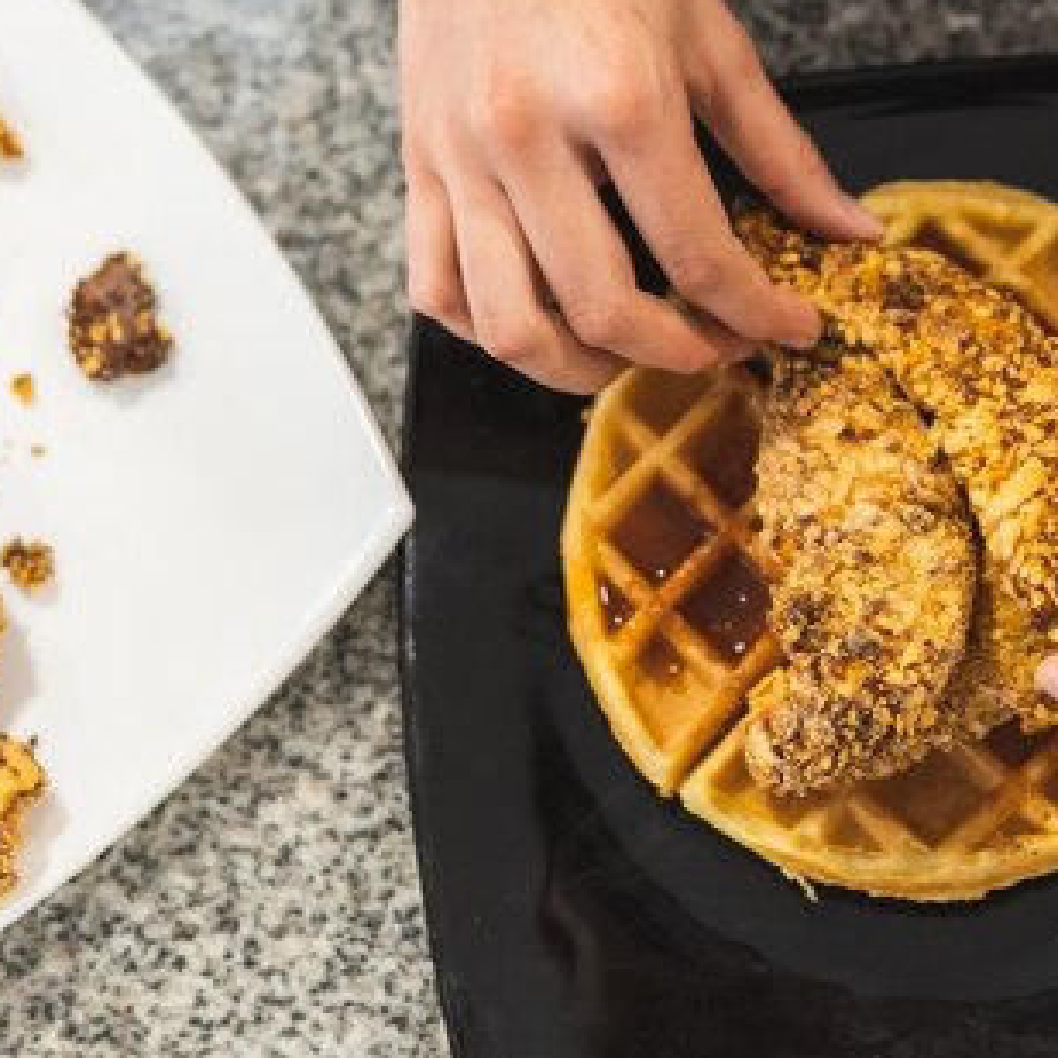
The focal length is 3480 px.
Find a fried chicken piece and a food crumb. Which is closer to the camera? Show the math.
Fried chicken piece: at (1045, 455), depth ≈ 79.3 cm
Food crumb: at (118, 321), depth ≈ 89.6 cm
Compare the depths: 79.3 < 89.6
Closer to the camera: fried chicken piece
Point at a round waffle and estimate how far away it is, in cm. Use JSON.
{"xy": [716, 582], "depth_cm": 86.6}
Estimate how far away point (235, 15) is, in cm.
96.6
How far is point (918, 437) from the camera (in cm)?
80.7
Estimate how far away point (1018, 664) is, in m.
0.81
